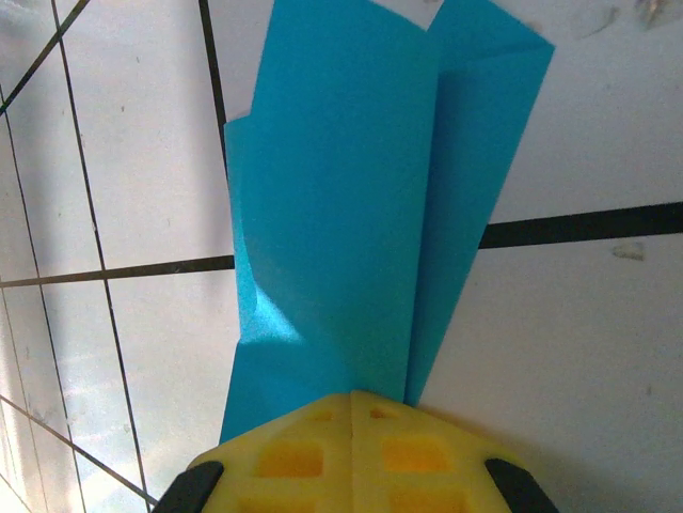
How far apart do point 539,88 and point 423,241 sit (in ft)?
0.100

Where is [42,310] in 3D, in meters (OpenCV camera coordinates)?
(-0.179, 0.030, 0.250)

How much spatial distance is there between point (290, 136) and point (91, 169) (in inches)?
4.86

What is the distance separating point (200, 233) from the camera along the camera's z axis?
125 millimetres

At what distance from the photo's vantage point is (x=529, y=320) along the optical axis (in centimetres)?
6.8

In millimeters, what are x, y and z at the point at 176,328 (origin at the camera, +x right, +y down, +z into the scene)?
(-56, 23, 144)

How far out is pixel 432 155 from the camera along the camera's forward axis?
0.074m

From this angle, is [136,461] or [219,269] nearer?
[219,269]

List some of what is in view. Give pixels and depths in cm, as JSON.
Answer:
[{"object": "paper plane", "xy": [331, 192], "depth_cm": 8.4}, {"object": "white tiled table", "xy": [576, 353], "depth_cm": 6.4}]

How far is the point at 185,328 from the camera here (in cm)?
14.0

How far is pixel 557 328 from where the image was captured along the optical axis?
0.213ft

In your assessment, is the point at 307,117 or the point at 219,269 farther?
the point at 219,269

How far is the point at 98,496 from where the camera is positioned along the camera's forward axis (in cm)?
23.2

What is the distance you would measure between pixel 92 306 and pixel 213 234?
0.111 meters

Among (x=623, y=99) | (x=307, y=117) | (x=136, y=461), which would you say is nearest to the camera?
(x=623, y=99)

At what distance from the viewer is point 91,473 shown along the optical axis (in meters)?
0.236

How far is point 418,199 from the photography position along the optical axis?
0.242ft

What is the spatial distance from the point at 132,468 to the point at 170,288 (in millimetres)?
106
